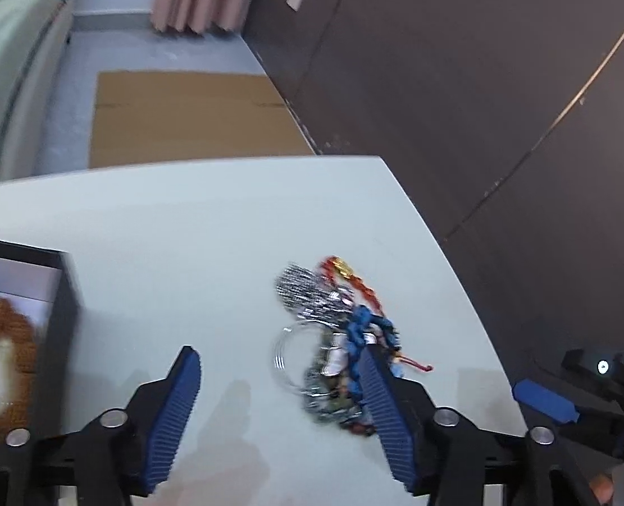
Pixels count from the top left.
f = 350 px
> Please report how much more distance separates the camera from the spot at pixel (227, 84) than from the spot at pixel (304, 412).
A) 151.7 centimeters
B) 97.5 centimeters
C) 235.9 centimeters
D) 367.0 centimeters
B
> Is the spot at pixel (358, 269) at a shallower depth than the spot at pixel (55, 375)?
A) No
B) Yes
A
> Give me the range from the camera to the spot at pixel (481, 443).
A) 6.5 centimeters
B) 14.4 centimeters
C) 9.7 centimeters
A
